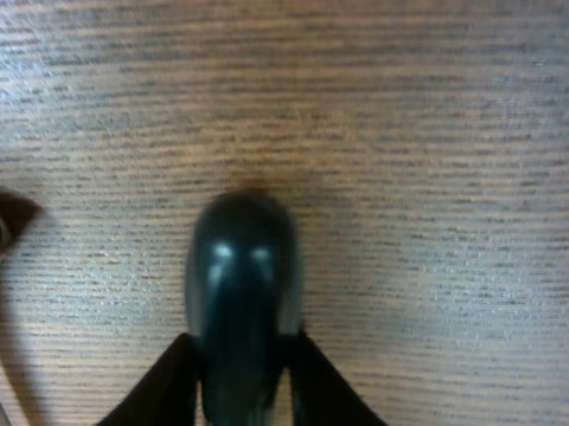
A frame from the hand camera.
The depth of point column 446, row 276 is 0.091 m.
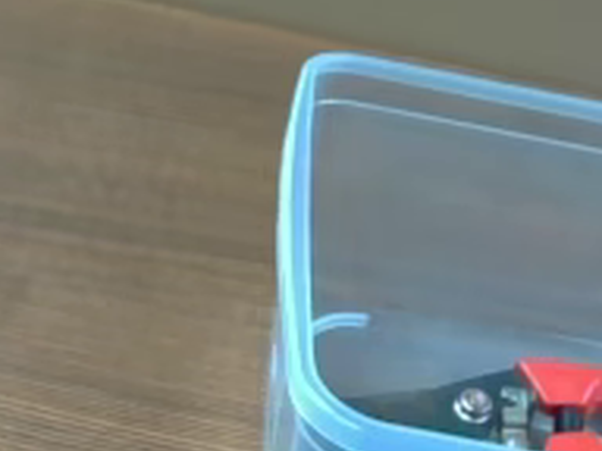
The depth of point column 7, row 20 is 0.550 m.
